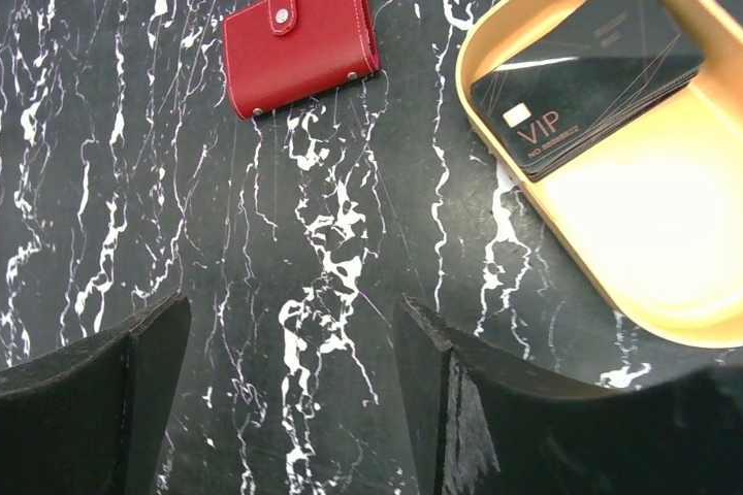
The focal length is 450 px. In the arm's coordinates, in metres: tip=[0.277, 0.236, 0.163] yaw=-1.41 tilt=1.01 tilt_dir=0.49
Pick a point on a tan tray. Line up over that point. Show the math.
Tan tray: pixel (643, 203)
Where the gripper would land: (404, 292)
Error right in the image ≈ 0.127 m
Error up in the image ≈ 0.046 m
Image right, in the arm's axes = (cos(yaw), sin(yaw)) = (cos(-1.41), sin(-1.41)) = (0.160, -0.987)
Image up, in the arm's axes = (-sin(yaw), cos(yaw)) = (0.987, 0.160)
Move = error right × image right + error up × image up = 0.127 × (0.160, -0.987) + 0.046 × (0.987, 0.160) = (0.066, -0.118) m
New position = tip + move = (0.277, 0.236) + (0.066, -0.118) = (0.343, 0.118) m
Distance to move = √(0.066² + (-0.118)²) = 0.135 m
Lined up already (within 0.02 m)? 0.135 ≥ 0.02, so no
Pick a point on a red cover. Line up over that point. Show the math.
Red cover: pixel (299, 46)
Where the gripper would land: (404, 292)
Error right in the image ≈ -0.060 m
Error up in the image ≈ 0.162 m
Image right, in the arm's axes = (cos(yaw), sin(yaw)) = (cos(-1.41), sin(-1.41)) = (0.160, -0.987)
Image up, in the arm's axes = (-sin(yaw), cos(yaw)) = (0.987, 0.160)
Move = error right × image right + error up × image up = -0.060 × (0.160, -0.987) + 0.162 × (0.987, 0.160) = (0.150, 0.085) m
New position = tip + move = (0.277, 0.236) + (0.150, 0.085) = (0.427, 0.321) m
Distance to move = √(0.150² + 0.085²) = 0.172 m
Lined up already (within 0.02 m)? 0.172 ≥ 0.02, so no
